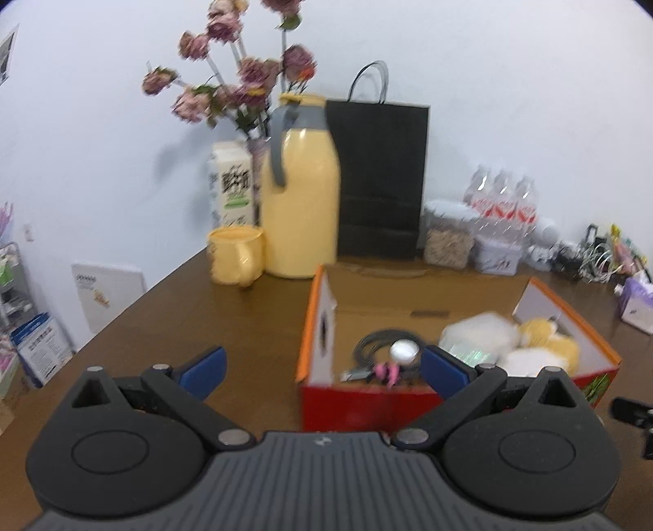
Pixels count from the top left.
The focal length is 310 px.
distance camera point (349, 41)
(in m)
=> Around 0.573 m.
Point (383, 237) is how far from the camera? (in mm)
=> The camera is 629 mm from point (383, 237).
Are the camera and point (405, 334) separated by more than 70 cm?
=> No.
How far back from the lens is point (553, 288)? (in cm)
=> It's roughly 54.2 cm from the lens.
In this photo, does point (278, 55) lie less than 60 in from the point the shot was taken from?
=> Yes.
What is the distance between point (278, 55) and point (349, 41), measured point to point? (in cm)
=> Estimated: 17.7 cm.
